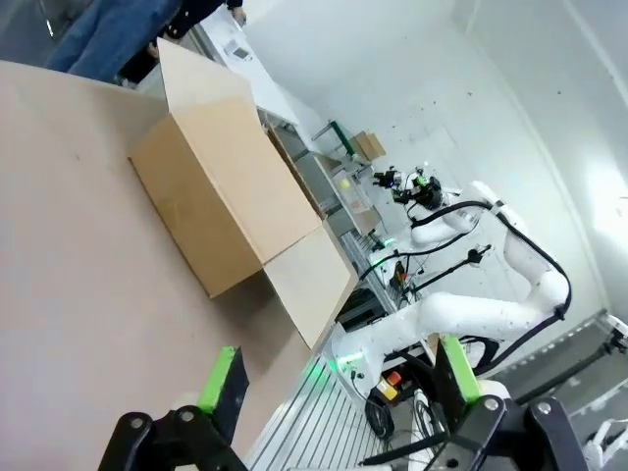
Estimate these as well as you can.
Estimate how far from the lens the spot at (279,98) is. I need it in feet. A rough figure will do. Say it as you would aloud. Five feet.
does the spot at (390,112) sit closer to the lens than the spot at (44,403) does No.
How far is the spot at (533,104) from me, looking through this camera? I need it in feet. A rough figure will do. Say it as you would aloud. Nine feet.
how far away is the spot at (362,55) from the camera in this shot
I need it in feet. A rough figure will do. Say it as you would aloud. Ten feet.
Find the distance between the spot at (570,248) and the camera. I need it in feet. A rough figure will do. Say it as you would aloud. Ten feet.
